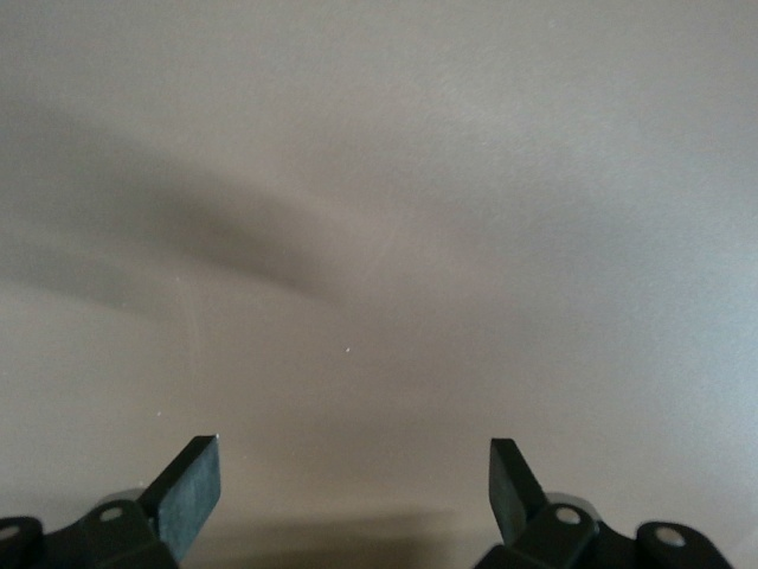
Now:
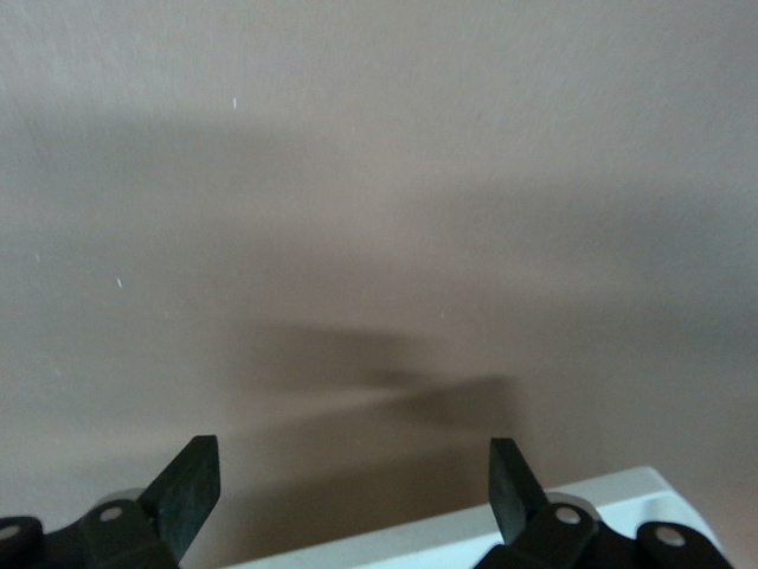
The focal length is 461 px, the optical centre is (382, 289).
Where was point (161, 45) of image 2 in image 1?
[312, 308]
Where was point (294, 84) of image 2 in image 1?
[392, 345]
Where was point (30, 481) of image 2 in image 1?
hidden
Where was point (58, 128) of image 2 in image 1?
[214, 340]
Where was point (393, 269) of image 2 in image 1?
[411, 449]
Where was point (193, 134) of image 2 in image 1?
[312, 360]
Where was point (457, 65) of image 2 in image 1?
[494, 353]
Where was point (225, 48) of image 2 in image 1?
[356, 318]
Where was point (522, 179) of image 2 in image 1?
[506, 414]
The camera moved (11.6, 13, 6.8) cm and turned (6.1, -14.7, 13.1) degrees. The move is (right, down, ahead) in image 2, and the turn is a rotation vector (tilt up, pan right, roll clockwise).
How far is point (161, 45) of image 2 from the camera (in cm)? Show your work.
In image 1: (312, 308)
Lens distortion: small
Corrected for the turn = (312, 308) rotated by (-6.1, 14.7, -13.1) degrees = (442, 359)
Shift in y = 359 - 45 = 314 px
Pixels from centre = 359 - 289 = 70 px
Depth = (focal length * move down - pixels from centre * move ahead) / shift = (461 * 13 - 70 * 6.8) / 314 = (5993 - 476) / 314 = 5517 / 314 = 17.6 cm
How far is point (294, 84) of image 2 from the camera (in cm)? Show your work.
In image 1: (392, 345)
Lens distortion: small
Corrected for the turn = (392, 345) rotated by (-6.1, 14.7, -13.1) degrees = (533, 381)
Shift in y = 381 - 84 = 297 px
Pixels from centre = 381 - 289 = 92 px
Depth = (focal length * move down - pixels from centre * move ahead) / shift = (461 * 13 - 92 * 6.8) / 297 = (5993 - 625.6) / 297 = 5367.4 / 297 = 18.1 cm
